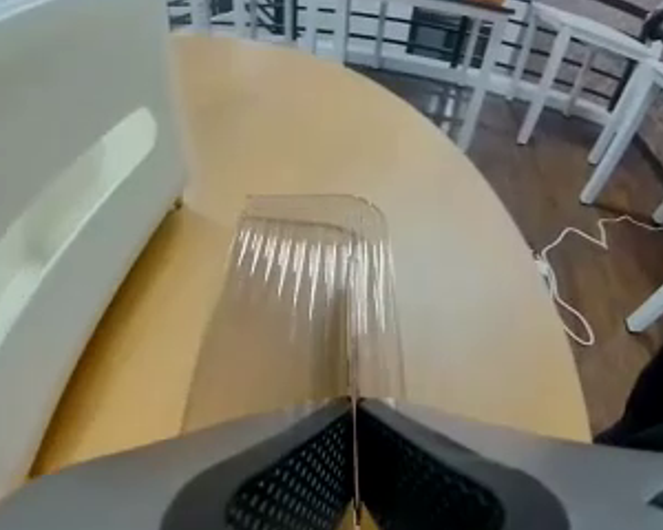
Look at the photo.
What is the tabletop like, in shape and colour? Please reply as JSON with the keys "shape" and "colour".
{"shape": "curved edge", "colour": "light wood"}

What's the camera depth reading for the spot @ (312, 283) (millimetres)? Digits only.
181

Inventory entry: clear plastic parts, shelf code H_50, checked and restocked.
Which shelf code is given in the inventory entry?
The shelf code is H_50.

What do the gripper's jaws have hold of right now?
A clear, ridged plastic piece

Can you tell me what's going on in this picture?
A gripper with dark, textured jaws holds a clear plastic piece over a curved, light wood-coloured table, with a white object at the left and white furniture legs in the background.

